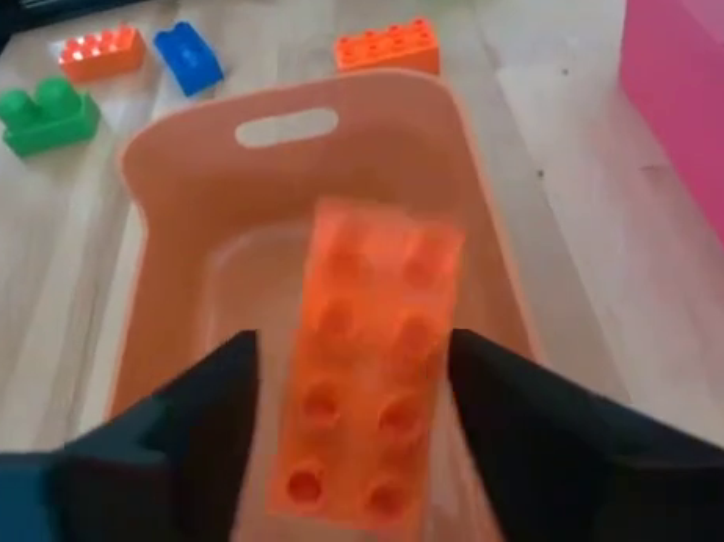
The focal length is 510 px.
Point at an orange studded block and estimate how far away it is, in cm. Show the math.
Pixel: (367, 367)
Edges: (292, 355), (441, 378)
Apparent size = sqrt((441 - 292)**2 + (378 - 355)**2) = 151 px
Real size ~ 2.9 cm
Distance = focal length * real size / apparent size = 510 * 2.9 / 151 = 9.8 cm
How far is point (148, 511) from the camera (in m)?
0.05
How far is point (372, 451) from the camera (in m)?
0.10
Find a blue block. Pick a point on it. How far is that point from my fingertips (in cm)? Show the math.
Where the fingertips would meet: at (353, 349), depth ~ 10.9 cm
Blue block: at (185, 50), depth ~ 36.7 cm
Forward = object depth - fingertip depth = 36.7 - 10.9 = 25.8 cm
Right of the fingertips ~ -9.7 cm
Down from the fingertips ~ -17.3 cm
Straight-line distance = sqrt(forward**2 + right**2 + down**2) = sqrt(25.8**2 + (-9.7)**2 + (-17.3)**2) = 32.5 cm
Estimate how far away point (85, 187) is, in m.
0.33
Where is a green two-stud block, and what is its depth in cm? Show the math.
Pixel: (49, 121)
Edges: (5, 126), (94, 102)
Apparent size = sqrt((94 - 5)**2 + (126 - 102)**2) = 92 px
Real size ~ 6.3 cm
Distance = focal length * real size / apparent size = 510 * 6.3 / 92 = 34.9 cm
